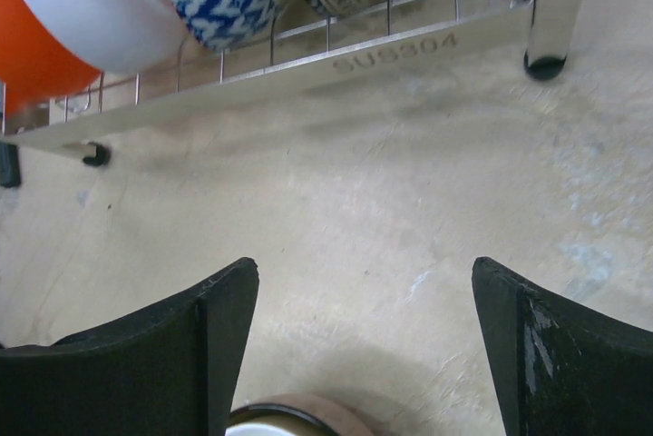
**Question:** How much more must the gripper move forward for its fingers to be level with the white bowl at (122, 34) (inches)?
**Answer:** About 5.9 in, forward only.

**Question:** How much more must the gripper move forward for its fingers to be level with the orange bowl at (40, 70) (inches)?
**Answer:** About 6.4 in, forward only.

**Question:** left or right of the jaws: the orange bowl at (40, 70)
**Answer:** Left!

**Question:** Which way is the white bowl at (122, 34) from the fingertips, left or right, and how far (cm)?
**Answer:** My estimate is 14.5 cm to the left.

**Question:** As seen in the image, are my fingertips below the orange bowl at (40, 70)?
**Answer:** Yes.

